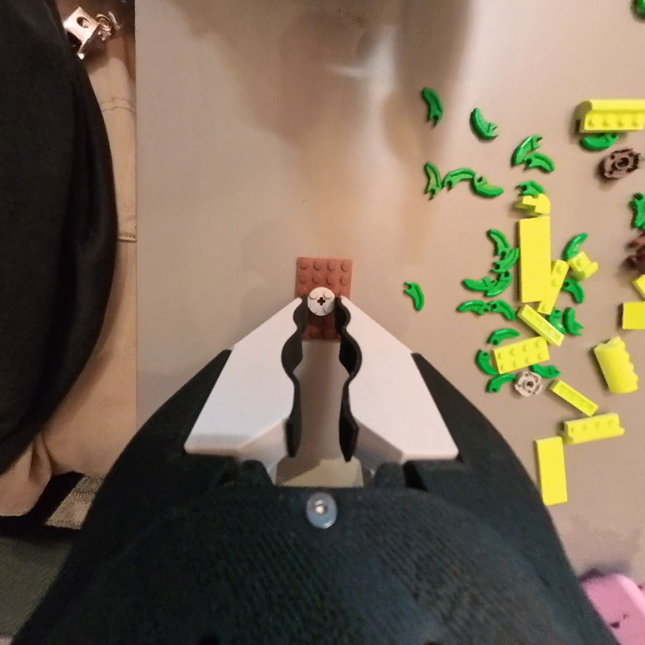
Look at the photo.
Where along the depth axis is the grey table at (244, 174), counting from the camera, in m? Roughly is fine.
0.15m, roughly.
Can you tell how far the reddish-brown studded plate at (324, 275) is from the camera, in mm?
Close to 161mm.
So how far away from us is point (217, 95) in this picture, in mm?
Around 146mm.
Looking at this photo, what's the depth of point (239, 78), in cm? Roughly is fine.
15cm from the camera.
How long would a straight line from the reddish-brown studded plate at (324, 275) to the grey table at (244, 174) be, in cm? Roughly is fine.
7cm
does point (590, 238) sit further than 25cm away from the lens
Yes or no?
no
